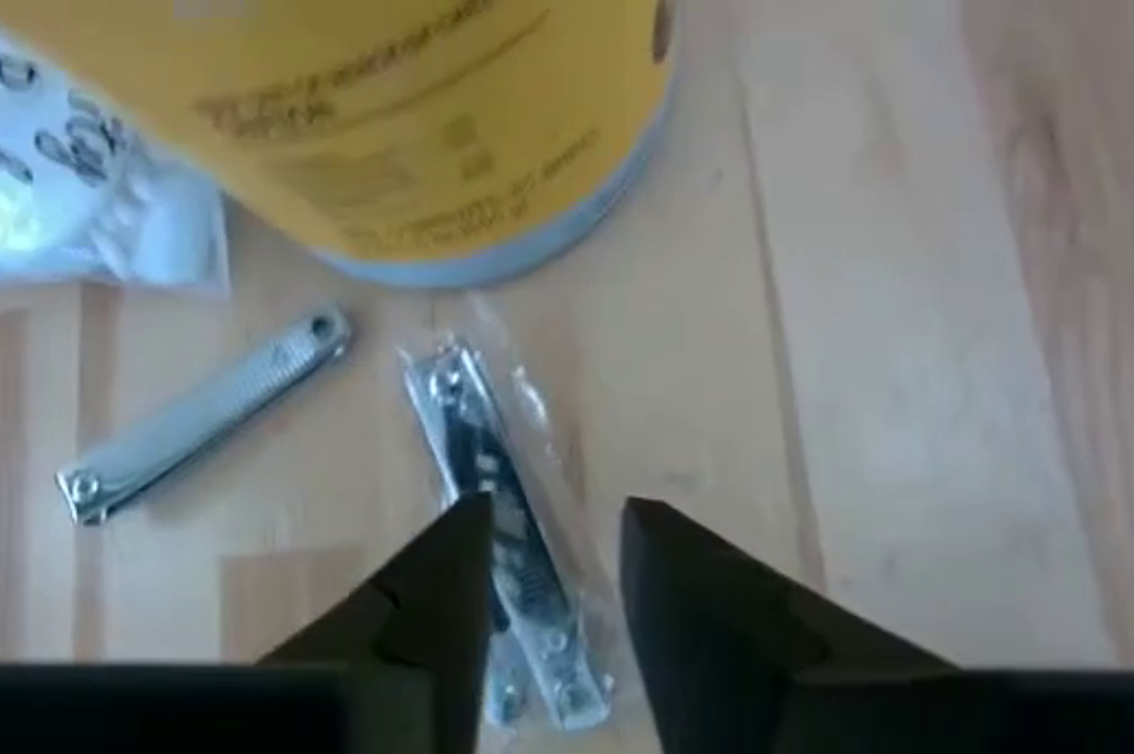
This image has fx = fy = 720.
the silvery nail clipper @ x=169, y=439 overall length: 0.078 m.
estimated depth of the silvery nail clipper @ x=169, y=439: 0.171 m.
